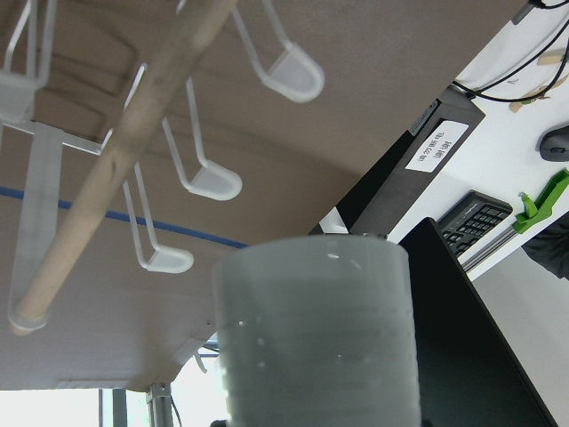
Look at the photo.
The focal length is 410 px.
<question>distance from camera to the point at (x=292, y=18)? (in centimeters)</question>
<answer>31.9</answer>
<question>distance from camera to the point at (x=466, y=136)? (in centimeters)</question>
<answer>53.1</answer>
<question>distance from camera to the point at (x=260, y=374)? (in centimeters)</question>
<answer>11.5</answer>
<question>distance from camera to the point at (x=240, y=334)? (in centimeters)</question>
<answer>12.2</answer>
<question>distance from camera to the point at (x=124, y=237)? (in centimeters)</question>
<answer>43.9</answer>
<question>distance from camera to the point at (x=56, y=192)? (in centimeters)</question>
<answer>28.4</answer>
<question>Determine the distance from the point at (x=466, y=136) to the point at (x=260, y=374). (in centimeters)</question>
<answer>50.1</answer>
